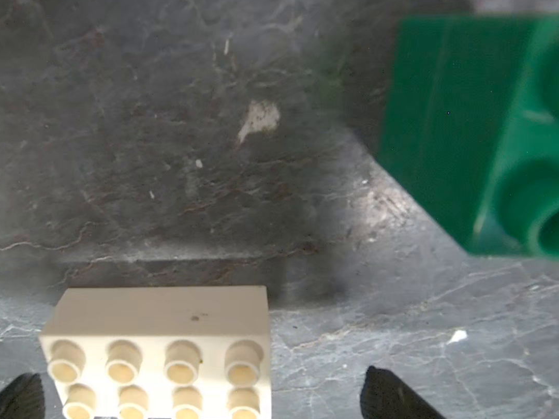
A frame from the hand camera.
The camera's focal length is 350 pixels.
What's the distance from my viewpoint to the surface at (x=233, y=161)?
Measured from the camera, the surface at (x=233, y=161) is 8.9 cm away.
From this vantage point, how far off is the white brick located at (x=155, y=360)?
The camera is separated from the white brick located at (x=155, y=360) by 9.0 cm.
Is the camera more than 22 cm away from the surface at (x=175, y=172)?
No.
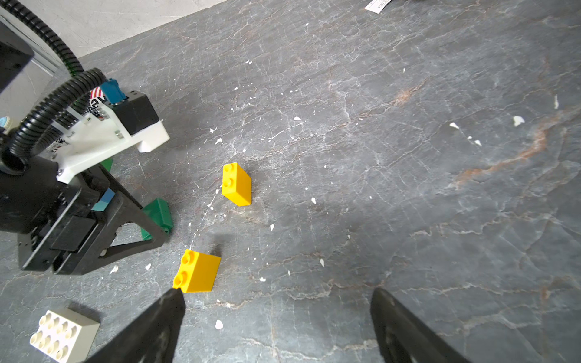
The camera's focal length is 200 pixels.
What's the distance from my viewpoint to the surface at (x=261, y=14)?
Measured from the camera, the surface at (x=261, y=14) is 38.1 cm away.
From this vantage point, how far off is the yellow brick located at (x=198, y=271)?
The camera is separated from the yellow brick located at (x=198, y=271) by 18.5 cm.
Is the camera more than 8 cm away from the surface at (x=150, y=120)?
Yes.
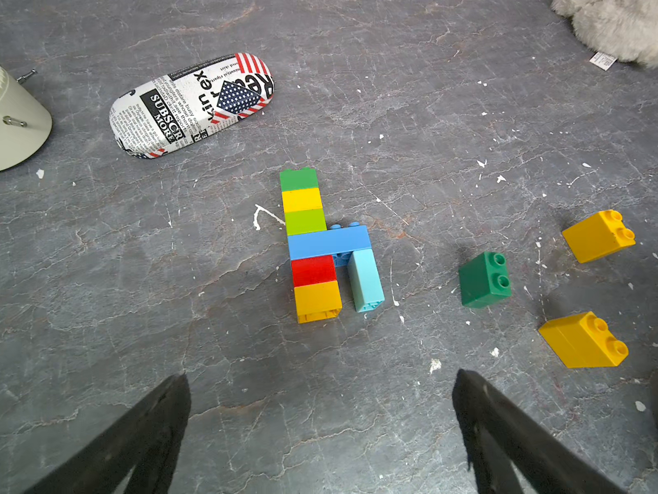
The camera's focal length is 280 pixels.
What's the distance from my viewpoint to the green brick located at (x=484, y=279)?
Measured from the camera, the green brick located at (x=484, y=279) is 21.1 cm away.
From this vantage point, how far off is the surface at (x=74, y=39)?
The camera is separated from the surface at (x=74, y=39) by 31.6 cm.
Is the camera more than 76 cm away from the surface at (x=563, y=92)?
No.
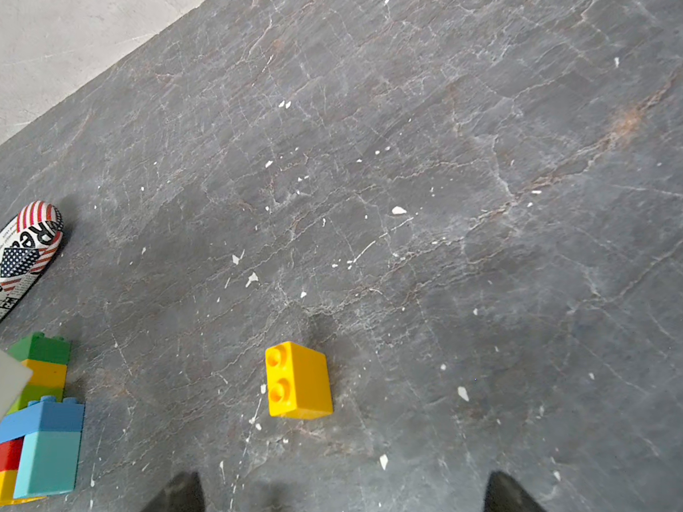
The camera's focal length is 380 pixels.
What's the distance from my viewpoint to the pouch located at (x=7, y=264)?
Measured from the camera, the pouch located at (x=7, y=264) is 37.9 cm away.
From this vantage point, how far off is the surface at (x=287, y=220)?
The camera is separated from the surface at (x=287, y=220) by 27.6 cm.
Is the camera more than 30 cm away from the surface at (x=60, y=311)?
Yes.
